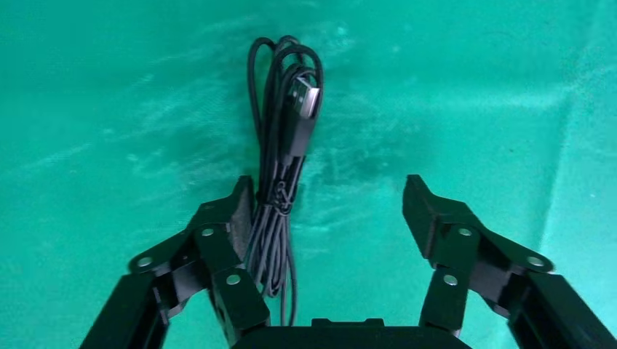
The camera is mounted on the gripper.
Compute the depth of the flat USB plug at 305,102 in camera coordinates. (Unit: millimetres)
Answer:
Around 135 mm.
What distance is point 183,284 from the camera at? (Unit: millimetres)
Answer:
Around 105 mm.
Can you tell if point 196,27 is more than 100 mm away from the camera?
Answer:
Yes.
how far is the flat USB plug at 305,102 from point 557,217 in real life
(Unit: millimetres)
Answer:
Around 158 mm.
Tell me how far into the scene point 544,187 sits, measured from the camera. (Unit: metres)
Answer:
Around 0.172 m.
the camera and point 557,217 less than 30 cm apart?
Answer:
Yes.
